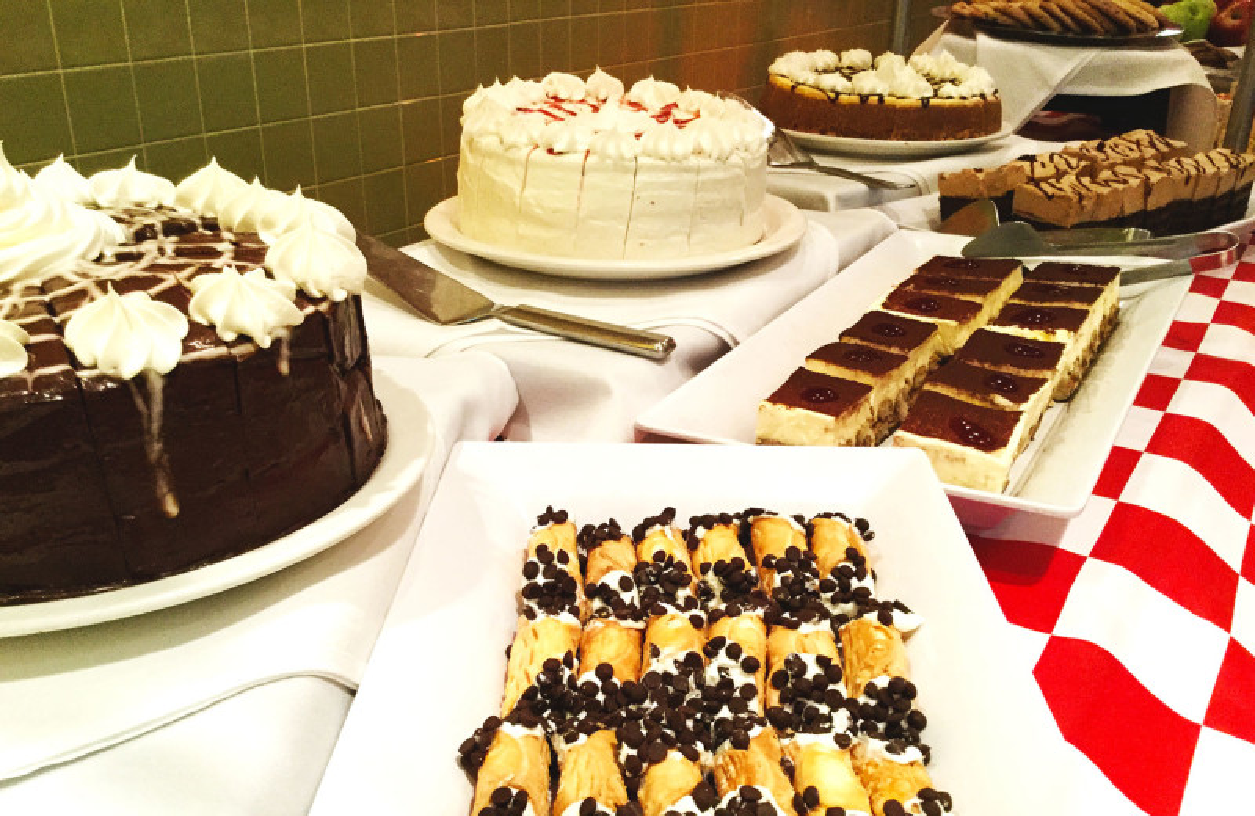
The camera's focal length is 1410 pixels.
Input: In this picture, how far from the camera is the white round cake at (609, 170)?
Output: 108.3 centimeters
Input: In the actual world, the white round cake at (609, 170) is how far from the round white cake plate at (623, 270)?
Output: 7.8 centimeters
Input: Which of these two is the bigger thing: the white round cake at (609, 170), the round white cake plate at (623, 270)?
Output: the round white cake plate
